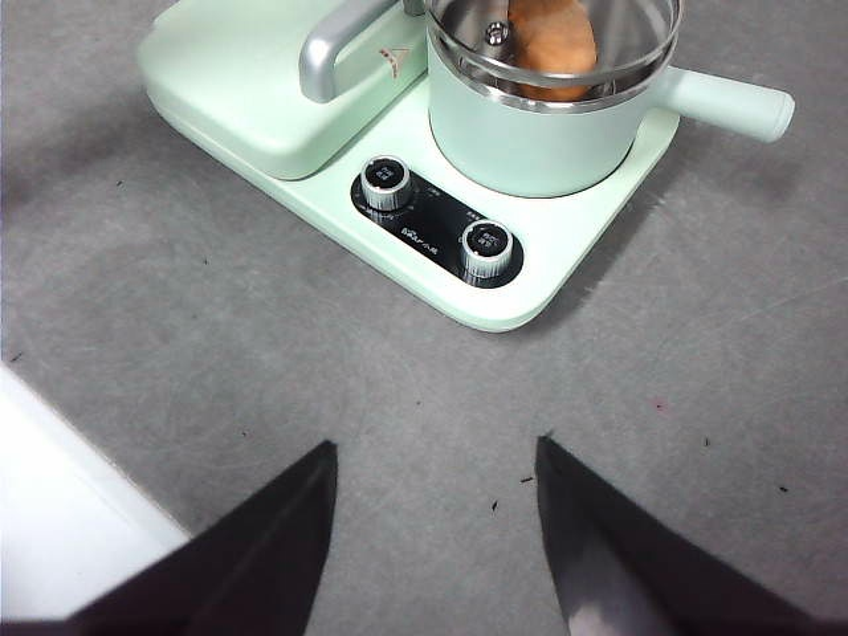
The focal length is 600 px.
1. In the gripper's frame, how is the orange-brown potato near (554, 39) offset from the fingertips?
The gripper should go 2.9 in right, 3.8 in up and 11.7 in forward.
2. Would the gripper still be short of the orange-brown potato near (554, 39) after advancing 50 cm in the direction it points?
no
